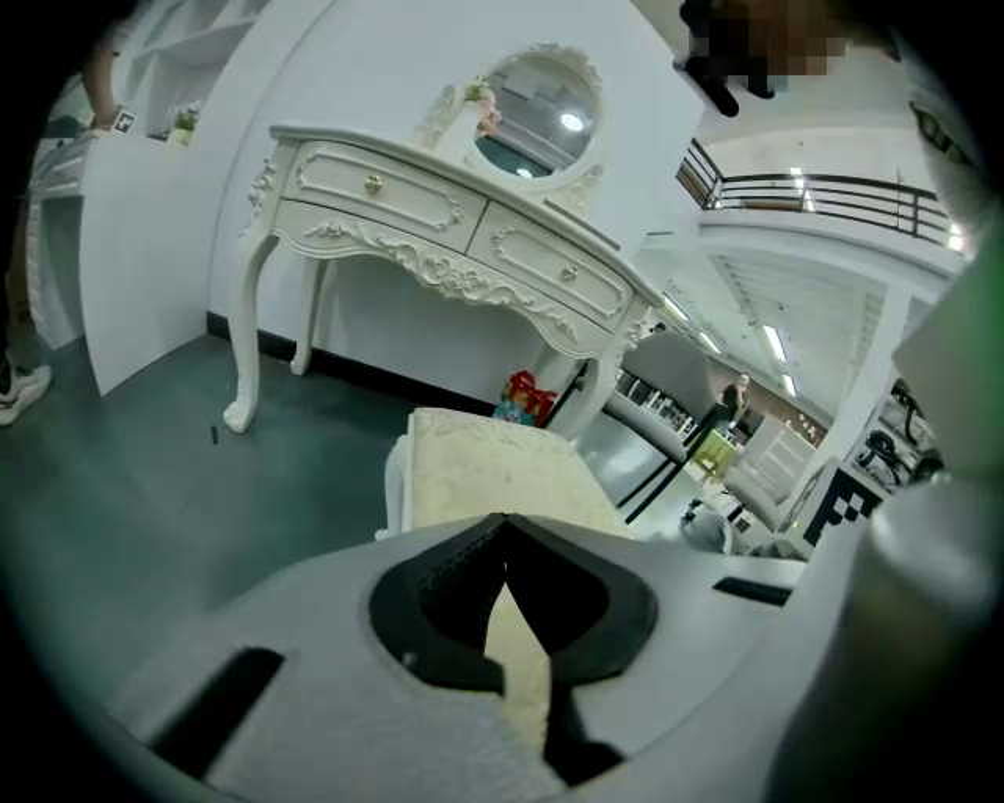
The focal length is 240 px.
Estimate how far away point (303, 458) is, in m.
0.544
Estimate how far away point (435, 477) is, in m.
0.198
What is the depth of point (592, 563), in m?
0.058
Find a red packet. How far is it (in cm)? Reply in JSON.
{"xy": [531, 402], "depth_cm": 86.2}
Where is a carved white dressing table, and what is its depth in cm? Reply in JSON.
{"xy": [455, 237], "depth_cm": 39.7}
